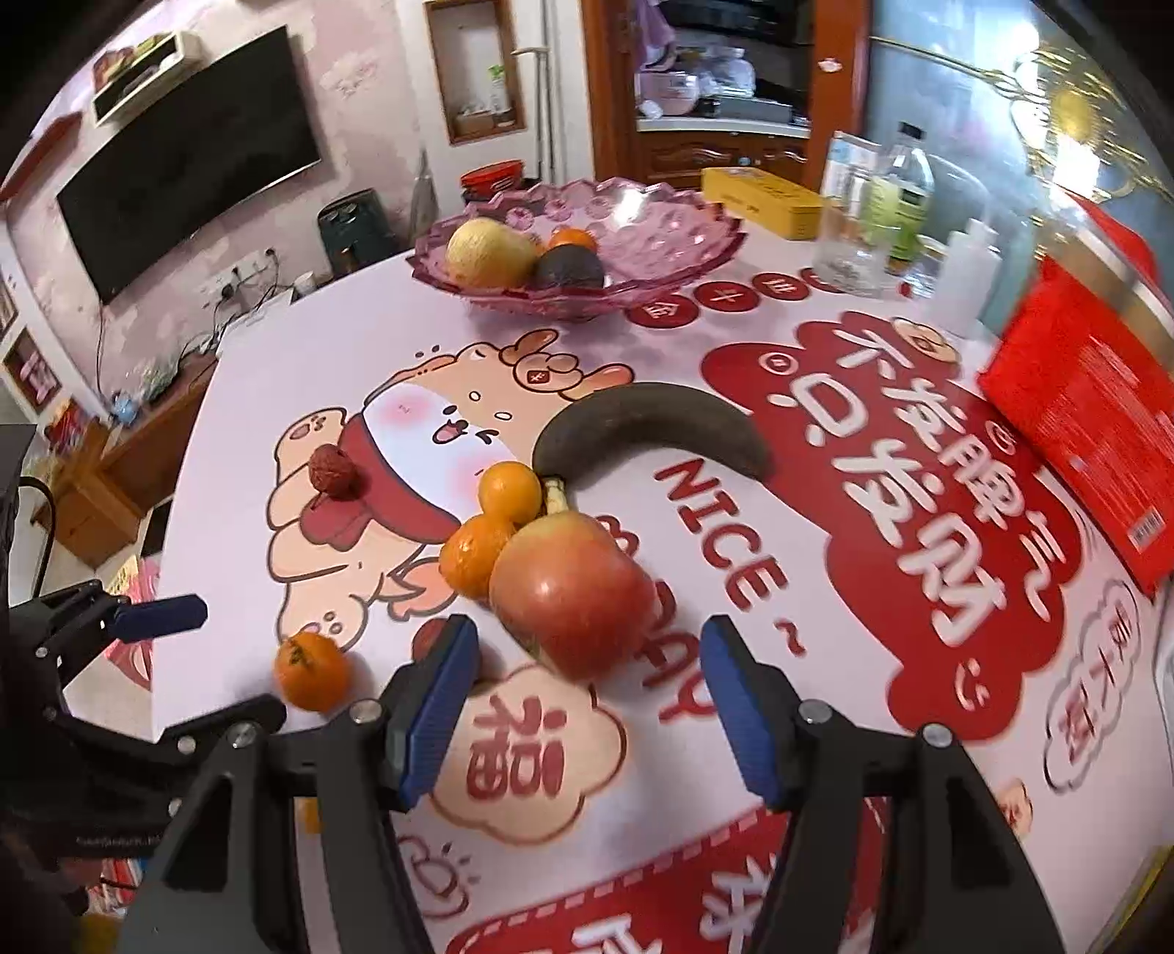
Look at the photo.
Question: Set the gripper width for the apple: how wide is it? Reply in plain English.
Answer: I'd say 6.3 centimetres.

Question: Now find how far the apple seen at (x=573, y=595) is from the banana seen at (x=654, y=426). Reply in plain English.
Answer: Looks like 12.8 centimetres.

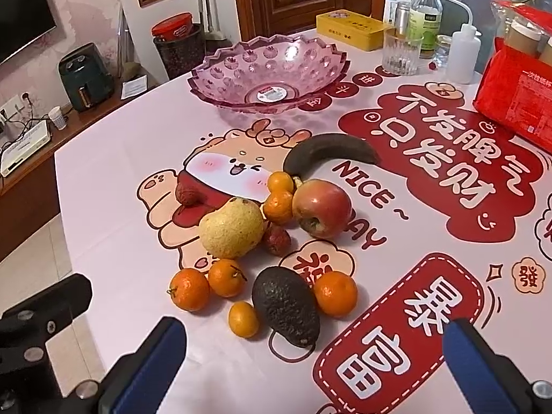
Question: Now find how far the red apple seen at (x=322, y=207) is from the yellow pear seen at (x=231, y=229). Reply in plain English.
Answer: Looks like 9.5 centimetres.

